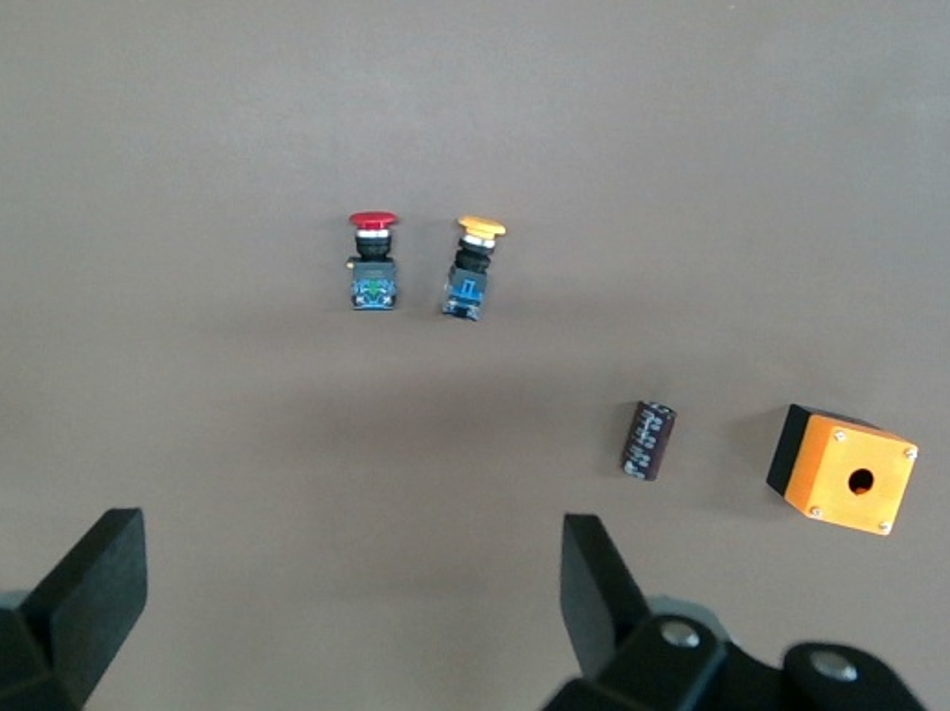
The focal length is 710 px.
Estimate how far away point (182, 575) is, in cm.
63.6
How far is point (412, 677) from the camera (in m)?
0.65
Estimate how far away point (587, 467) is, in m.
0.62
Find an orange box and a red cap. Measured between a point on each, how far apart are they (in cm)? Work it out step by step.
Orange box: pixel (840, 471), depth ≈ 56.1 cm
Red cap: pixel (362, 219), depth ≈ 57.4 cm
Difference across the image ≈ 43.0 cm
Depth difference = 57.4 - 56.1 = 1.3 cm
Straight-line distance = √(difference across the image² + depth difference²) = √(43.0² + 1.3²) = 43.0 cm
